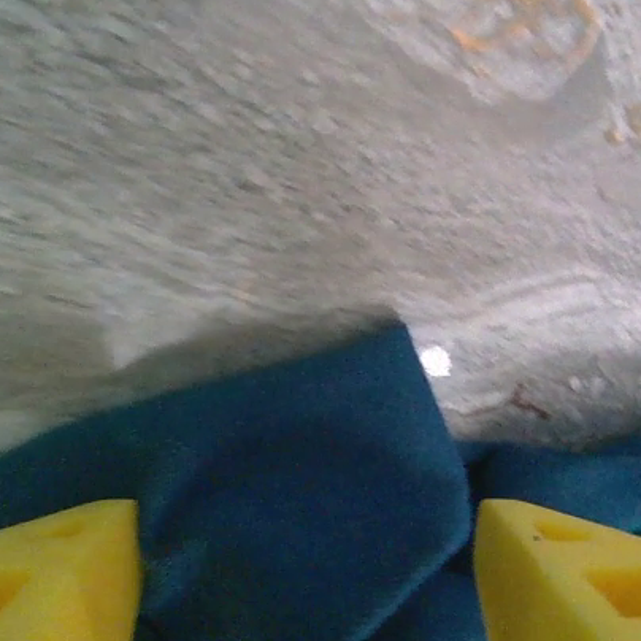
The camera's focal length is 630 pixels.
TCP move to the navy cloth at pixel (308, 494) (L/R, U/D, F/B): 0.0 inches to the right, 0.1 inches up and 0.2 inches forward
